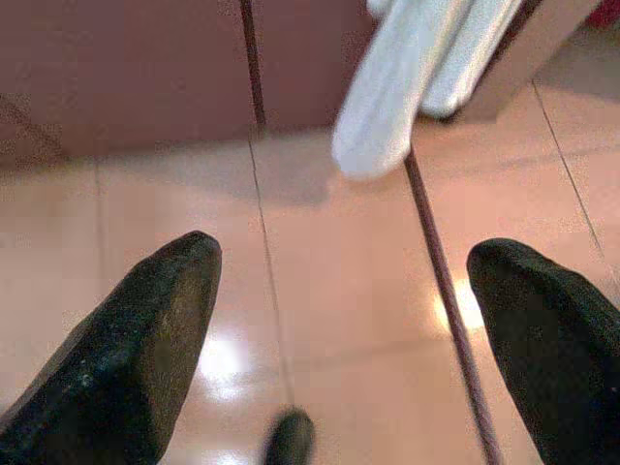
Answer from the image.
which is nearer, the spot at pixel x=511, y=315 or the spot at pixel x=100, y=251 The spot at pixel x=511, y=315.
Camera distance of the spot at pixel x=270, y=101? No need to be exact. About 64cm.
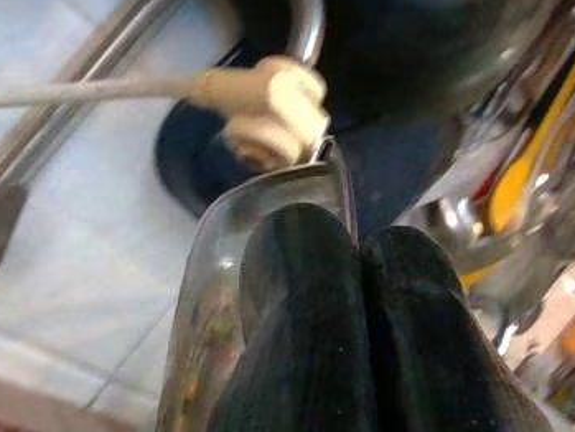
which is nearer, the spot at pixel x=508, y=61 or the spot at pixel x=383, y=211 The spot at pixel x=508, y=61.
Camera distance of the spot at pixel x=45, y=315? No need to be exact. About 54cm.
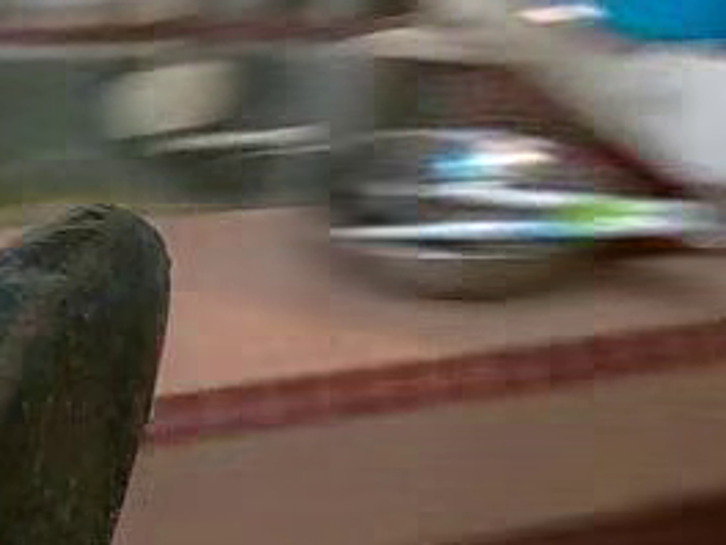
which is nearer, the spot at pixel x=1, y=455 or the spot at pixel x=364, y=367 The spot at pixel x=1, y=455.
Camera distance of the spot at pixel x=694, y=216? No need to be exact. About 40cm.
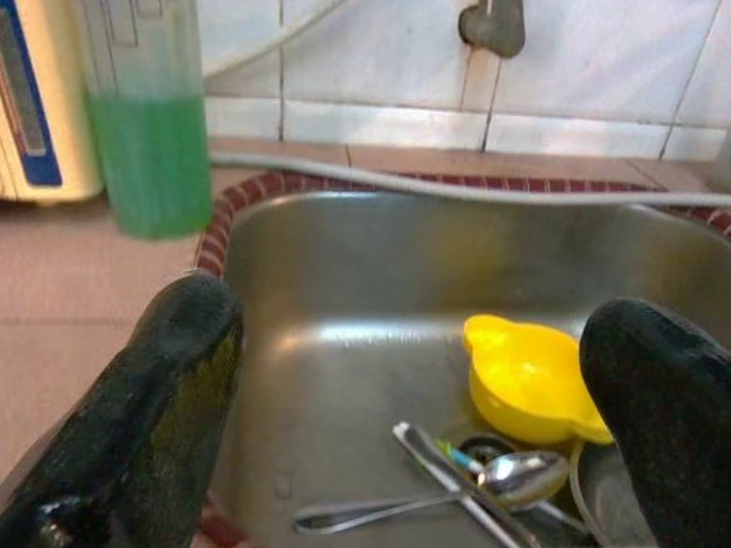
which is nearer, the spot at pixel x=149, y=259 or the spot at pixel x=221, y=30 The spot at pixel x=149, y=259.
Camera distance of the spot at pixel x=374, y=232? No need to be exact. About 44cm.
